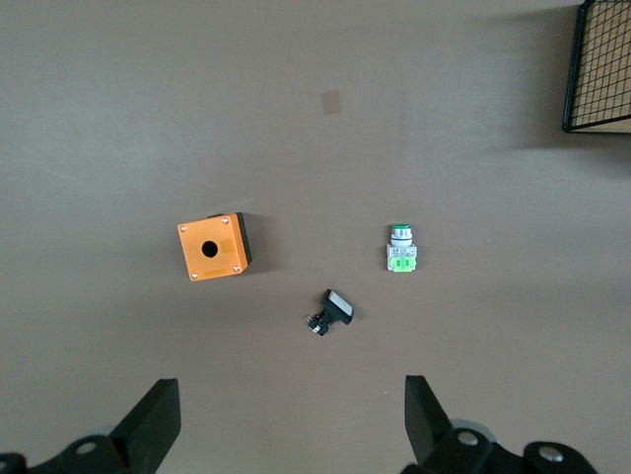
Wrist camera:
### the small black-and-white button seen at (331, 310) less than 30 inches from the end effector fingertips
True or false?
true

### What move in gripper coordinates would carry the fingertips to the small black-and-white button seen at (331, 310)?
right by 3 centimeters / down by 7 centimeters / forward by 36 centimeters

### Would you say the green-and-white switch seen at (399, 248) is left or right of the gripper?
right

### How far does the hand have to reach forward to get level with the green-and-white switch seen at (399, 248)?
36 centimeters

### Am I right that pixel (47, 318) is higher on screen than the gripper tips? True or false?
true

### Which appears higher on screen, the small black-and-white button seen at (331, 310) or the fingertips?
the small black-and-white button seen at (331, 310)

